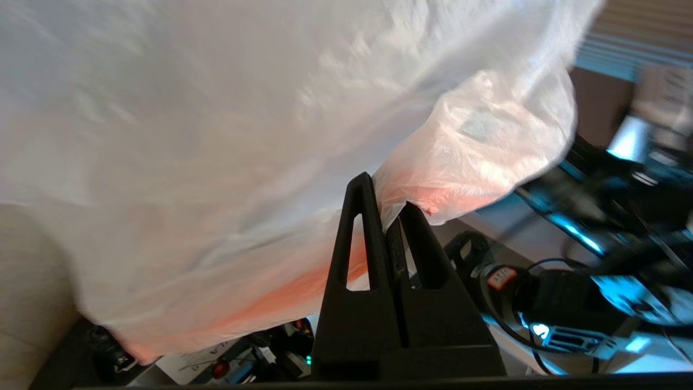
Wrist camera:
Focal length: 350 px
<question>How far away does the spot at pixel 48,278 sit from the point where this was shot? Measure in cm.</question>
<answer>53 centimetres</answer>
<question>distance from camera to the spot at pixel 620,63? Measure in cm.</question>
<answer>48 centimetres</answer>
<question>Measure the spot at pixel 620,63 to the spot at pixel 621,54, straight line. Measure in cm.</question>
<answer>1 centimetre</answer>
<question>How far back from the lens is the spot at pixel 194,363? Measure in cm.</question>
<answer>47 centimetres</answer>
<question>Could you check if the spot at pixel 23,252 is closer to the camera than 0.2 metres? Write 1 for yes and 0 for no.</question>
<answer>0</answer>
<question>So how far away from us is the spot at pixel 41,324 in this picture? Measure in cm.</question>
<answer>54 centimetres</answer>
